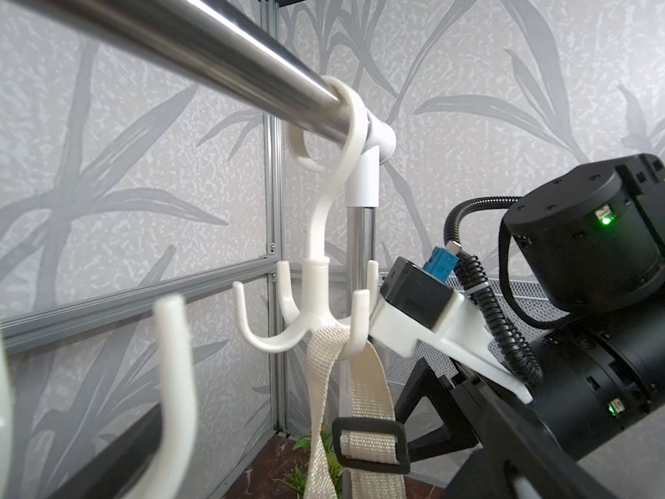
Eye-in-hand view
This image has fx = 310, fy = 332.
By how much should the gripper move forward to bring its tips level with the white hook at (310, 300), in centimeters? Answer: 6.8 centimeters
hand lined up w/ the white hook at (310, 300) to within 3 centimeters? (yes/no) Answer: Yes
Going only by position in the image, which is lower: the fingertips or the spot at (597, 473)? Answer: The spot at (597, 473)
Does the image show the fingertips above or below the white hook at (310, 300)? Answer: Below
